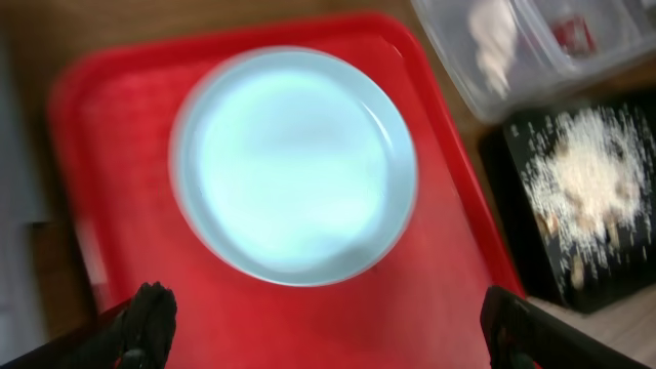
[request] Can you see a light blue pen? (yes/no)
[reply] No.
[request] Please verify whether the lens is less than 40 centimetres from the round pale-blue plate at x=297, y=163. (yes/no)
[reply] Yes.
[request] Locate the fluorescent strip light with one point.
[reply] I don't see a fluorescent strip light.
